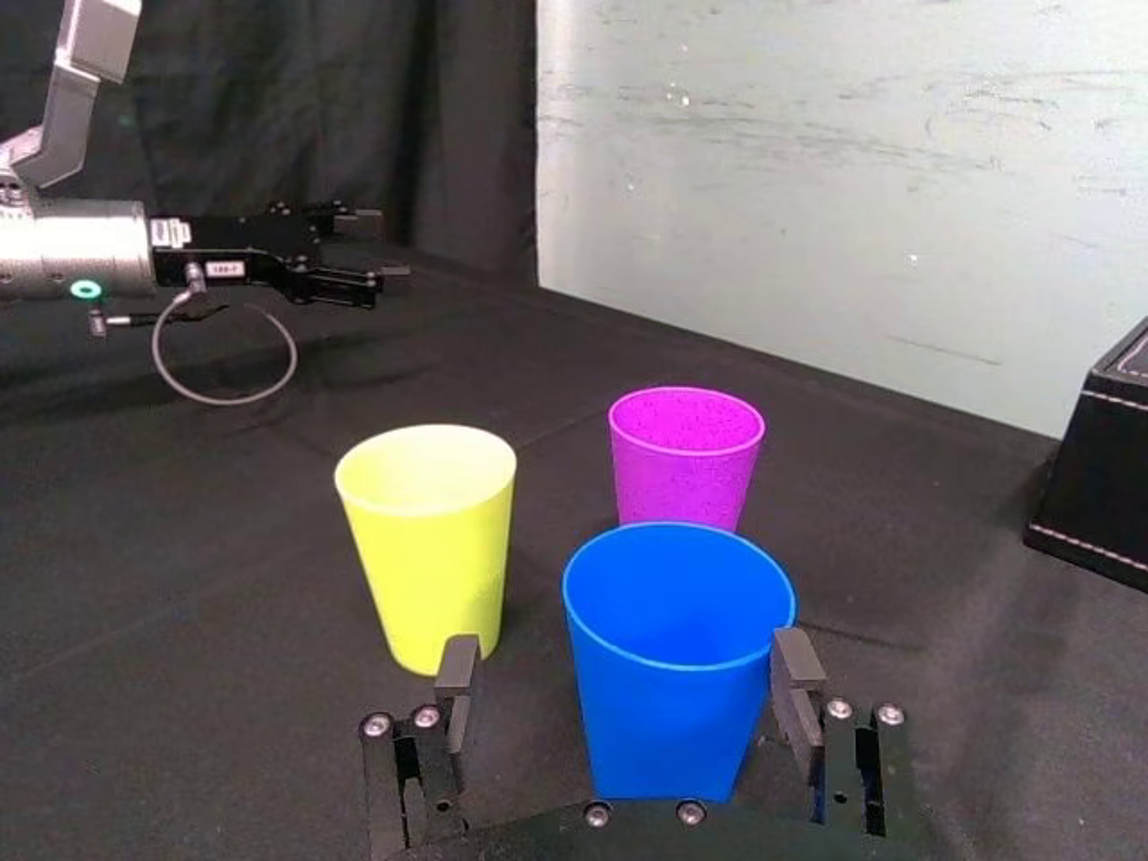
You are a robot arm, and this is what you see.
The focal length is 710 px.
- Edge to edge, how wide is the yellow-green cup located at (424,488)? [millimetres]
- It's about 53 mm across.
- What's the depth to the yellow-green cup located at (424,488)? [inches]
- The depth is 11.1 in.
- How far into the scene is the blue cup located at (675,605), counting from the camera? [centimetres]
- 23.6 cm, roughly.
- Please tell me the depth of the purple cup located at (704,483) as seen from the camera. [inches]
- About 10.8 in.
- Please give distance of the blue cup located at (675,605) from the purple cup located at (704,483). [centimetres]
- It comes to 5.7 cm.
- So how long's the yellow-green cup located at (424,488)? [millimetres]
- It comes to about 94 mm.
